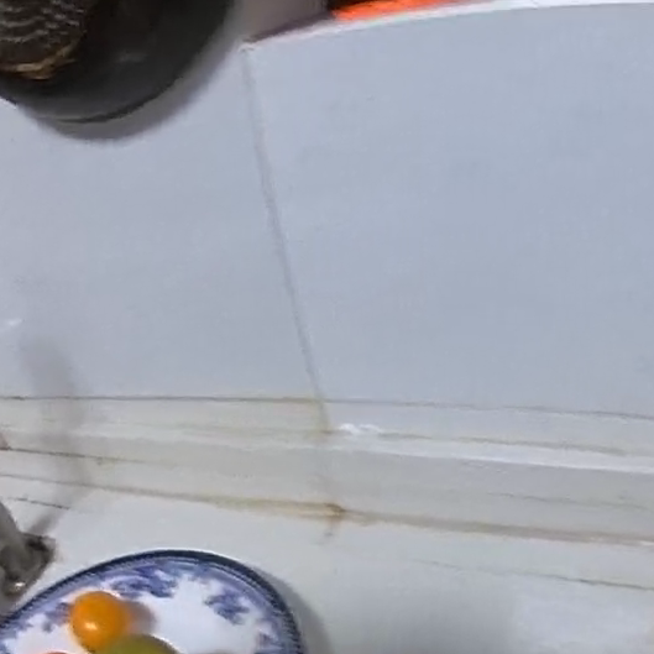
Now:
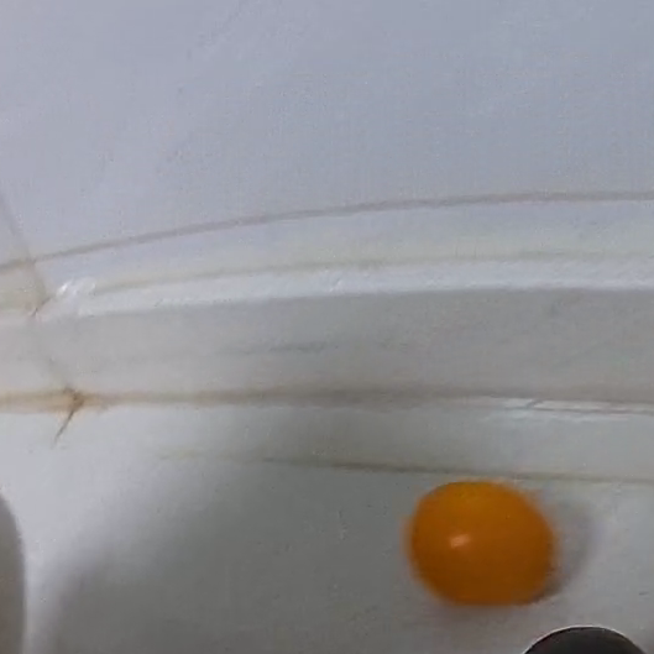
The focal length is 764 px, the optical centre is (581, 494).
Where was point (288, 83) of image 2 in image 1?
[585, 328]
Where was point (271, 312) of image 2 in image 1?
[540, 474]
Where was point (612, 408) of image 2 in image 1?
out of view
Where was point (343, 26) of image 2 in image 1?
[632, 301]
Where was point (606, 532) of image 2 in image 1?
out of view
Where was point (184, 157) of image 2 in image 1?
[490, 358]
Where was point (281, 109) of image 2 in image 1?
[575, 343]
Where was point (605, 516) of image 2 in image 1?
out of view
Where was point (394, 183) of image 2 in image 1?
[644, 402]
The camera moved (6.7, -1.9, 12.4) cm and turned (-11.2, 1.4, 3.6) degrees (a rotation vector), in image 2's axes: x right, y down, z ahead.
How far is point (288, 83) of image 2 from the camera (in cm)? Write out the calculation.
Match in image 1: (585, 328)
Lens distortion: too large to triangulate
Depth by eye ≈ 17.4 cm
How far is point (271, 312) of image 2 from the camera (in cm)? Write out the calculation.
Match in image 1: (540, 474)
Lens distortion: too large to triangulate
Depth by eye ≈ 22.1 cm
